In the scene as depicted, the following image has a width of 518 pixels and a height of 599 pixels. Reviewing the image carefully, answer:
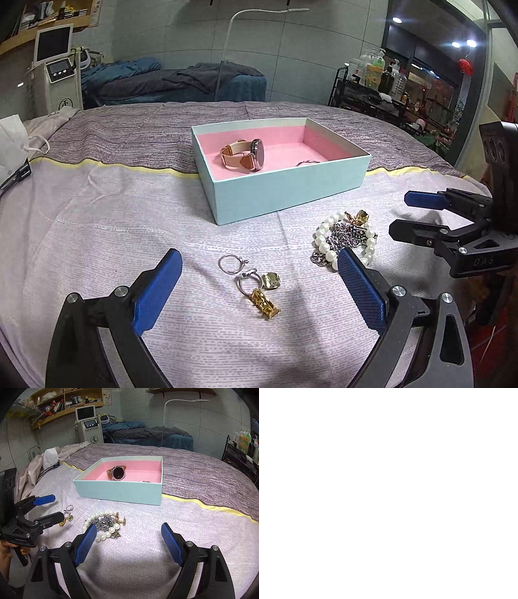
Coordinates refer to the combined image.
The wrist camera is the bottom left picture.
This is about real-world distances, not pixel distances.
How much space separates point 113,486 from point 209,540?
190 millimetres

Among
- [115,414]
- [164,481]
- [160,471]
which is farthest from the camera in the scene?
[115,414]

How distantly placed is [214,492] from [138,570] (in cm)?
23.7

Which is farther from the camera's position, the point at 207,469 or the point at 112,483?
the point at 207,469

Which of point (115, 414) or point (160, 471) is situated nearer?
point (160, 471)

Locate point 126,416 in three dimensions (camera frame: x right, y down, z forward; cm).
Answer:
(-8.3, -218.2, 201.6)

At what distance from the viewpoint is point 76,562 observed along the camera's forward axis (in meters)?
0.055

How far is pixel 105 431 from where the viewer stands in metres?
1.477

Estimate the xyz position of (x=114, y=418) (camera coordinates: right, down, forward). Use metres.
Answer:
(-0.413, -2.172, 2.067)

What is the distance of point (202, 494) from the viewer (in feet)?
0.577

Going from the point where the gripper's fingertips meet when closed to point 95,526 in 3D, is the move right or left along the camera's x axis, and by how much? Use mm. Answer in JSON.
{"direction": "left", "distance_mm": 42}

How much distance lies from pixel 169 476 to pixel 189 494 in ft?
0.286

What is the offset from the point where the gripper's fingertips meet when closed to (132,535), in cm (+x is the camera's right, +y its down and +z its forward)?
(0.4, 2.1, 1.4)

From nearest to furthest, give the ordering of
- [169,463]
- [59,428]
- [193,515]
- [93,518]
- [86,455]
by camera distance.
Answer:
1. [193,515]
2. [93,518]
3. [169,463]
4. [86,455]
5. [59,428]

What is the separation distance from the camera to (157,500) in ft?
0.572

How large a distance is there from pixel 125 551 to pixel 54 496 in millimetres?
201

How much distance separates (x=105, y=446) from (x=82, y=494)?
1.582 ft

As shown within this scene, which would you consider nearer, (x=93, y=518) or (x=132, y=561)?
(x=132, y=561)

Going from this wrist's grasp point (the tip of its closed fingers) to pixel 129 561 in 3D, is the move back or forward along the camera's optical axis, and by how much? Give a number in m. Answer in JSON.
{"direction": "back", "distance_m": 0.018}

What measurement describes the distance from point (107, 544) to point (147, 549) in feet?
0.191

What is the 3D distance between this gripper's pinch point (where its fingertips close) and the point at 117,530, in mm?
37

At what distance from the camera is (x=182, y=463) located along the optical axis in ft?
0.987

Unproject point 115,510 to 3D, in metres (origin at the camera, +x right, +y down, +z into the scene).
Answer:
(-0.027, 0.024, 0.188)

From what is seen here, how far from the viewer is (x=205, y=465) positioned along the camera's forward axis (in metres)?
0.276

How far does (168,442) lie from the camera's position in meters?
0.813

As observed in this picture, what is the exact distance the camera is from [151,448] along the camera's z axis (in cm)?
48.4

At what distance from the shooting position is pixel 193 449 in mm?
1096
